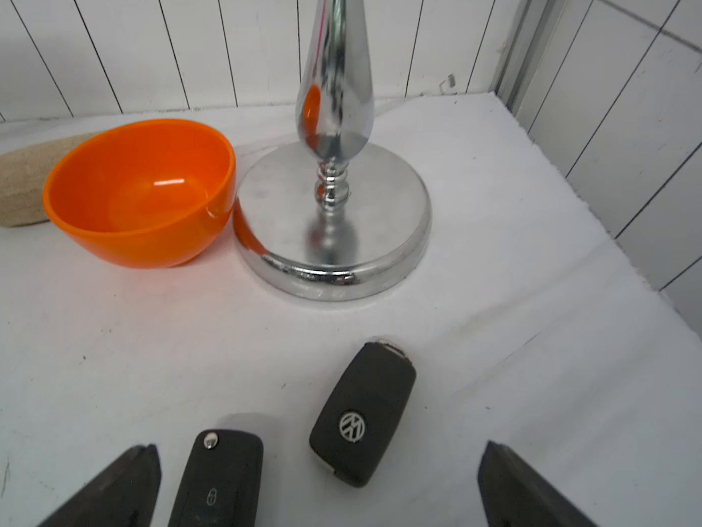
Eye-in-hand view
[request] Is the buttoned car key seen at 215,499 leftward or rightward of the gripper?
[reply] left
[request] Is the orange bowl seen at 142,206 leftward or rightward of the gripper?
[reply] left
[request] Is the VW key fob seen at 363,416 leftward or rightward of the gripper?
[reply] right
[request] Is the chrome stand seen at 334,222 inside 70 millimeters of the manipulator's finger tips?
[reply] no
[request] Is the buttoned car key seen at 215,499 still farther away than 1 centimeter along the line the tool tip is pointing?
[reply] yes
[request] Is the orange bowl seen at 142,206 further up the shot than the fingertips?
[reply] yes
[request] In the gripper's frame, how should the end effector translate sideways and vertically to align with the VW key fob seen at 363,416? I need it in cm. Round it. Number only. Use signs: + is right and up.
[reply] 2, -4
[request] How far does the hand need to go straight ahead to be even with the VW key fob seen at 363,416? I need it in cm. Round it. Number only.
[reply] 6
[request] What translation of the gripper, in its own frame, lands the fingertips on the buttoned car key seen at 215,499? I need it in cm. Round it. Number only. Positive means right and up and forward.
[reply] -4, -6, 3
